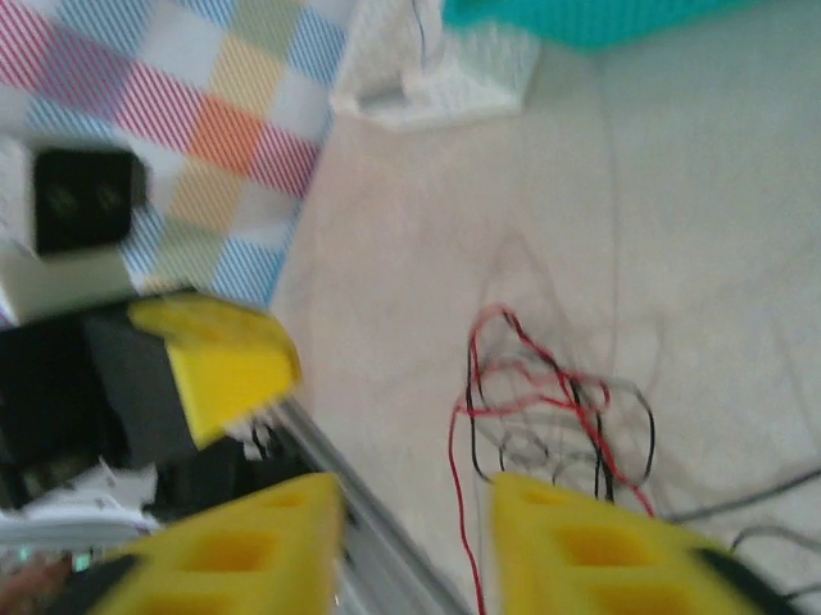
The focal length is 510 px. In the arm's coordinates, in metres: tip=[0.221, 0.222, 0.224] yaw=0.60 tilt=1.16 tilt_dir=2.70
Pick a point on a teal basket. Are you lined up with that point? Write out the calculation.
Teal basket: at (588, 24)
Where the gripper would land if lowered vertically: (786, 525)
Gap right in the image ≈ -0.007 m
Gap up in the image ≈ 0.286 m
Image right, in the arm's axes = (cos(yaw), sin(yaw)) = (cos(0.60), sin(0.60)) = (0.825, 0.565)
Image up, in the arm's axes = (-sin(yaw), cos(yaw)) = (-0.565, 0.825)
Move = gap right × image right + gap up × image up = -0.007 × (0.825, 0.565) + 0.286 × (-0.565, 0.825) = (-0.167, 0.232) m
Goal = tip + move = (0.221, 0.222) + (-0.167, 0.232) = (0.054, 0.454) m
Length of the move = √((-0.167)² + 0.232²) = 0.286 m
Lined up (within 0.02 m)? 0.286 ≥ 0.02, so no
